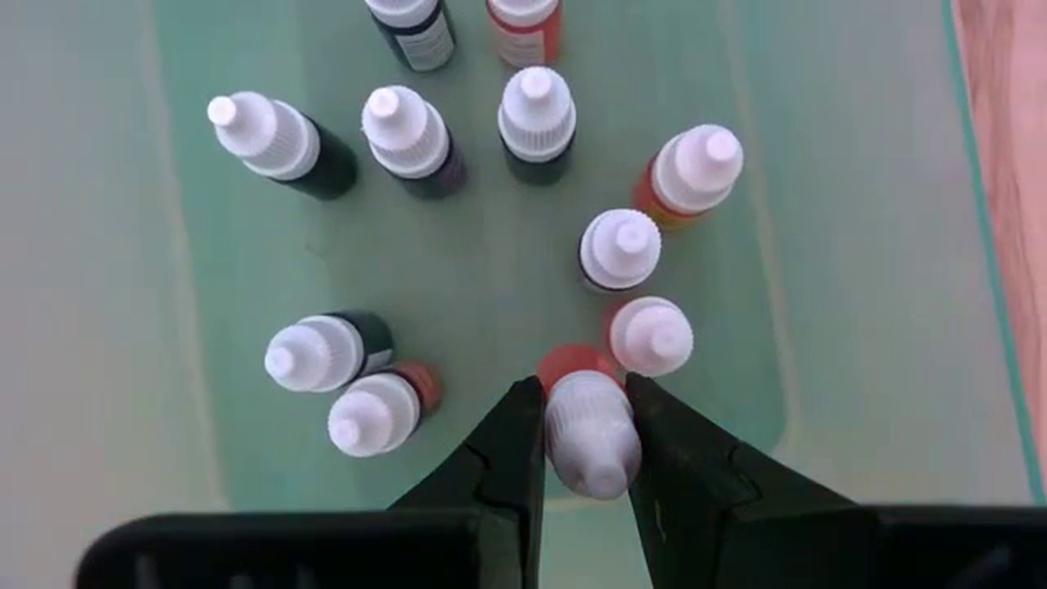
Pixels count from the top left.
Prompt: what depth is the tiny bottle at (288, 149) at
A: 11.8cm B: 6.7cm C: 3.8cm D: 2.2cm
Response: A

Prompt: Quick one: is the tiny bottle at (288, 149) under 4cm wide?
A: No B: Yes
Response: B

